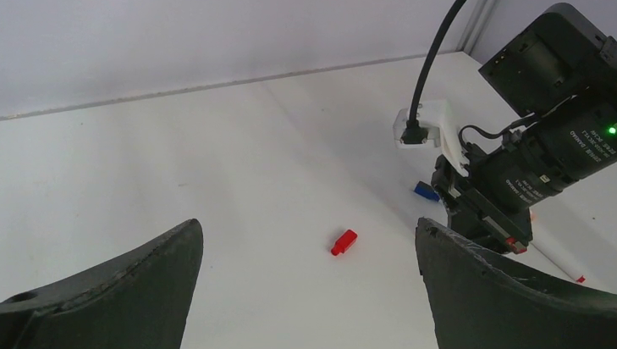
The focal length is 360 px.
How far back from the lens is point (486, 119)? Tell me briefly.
Estimated at 62 cm.

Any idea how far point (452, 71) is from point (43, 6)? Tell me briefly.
Just about 66 cm.

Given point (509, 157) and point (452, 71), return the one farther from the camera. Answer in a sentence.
I'd go with point (452, 71).

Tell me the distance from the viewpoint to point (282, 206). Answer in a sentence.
It's 42 cm away.

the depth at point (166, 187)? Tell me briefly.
Roughly 41 cm from the viewpoint.

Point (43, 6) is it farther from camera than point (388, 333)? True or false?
True.

